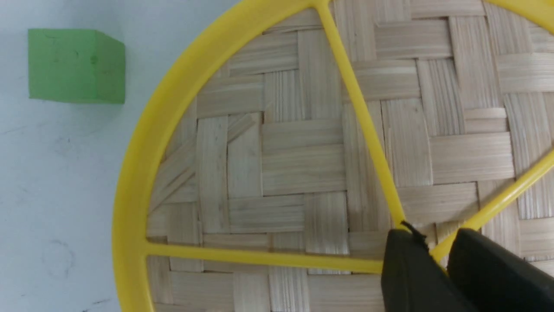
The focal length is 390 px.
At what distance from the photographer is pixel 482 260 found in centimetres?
9.8

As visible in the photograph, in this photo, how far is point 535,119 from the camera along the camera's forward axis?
0.14 metres

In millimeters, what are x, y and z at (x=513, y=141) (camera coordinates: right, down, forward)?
(81, -7, 136)

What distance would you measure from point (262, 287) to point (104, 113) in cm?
15.4

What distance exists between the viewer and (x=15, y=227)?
23.9 cm

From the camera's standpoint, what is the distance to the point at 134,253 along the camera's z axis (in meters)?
0.15

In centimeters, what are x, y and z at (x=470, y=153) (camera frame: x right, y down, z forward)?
(6.5, -0.2, 13.4)

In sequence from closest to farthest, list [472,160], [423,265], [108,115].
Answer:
[423,265], [472,160], [108,115]

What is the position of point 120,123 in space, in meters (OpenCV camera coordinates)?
(-0.094, -0.022, 0.234)

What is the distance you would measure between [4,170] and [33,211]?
3.0 centimetres

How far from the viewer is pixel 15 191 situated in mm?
238

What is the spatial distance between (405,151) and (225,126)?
0.213 feet

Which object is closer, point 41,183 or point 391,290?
point 391,290

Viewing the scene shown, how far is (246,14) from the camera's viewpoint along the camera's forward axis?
149 mm

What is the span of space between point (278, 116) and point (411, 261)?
2.74 inches

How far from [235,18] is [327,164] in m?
0.07

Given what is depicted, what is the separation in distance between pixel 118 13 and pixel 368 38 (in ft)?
0.52

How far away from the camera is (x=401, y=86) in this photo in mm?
139

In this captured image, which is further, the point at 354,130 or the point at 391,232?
the point at 354,130

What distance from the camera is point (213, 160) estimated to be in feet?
0.47

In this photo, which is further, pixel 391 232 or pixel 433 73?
pixel 433 73

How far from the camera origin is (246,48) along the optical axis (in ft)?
0.49

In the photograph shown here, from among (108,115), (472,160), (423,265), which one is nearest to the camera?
(423,265)
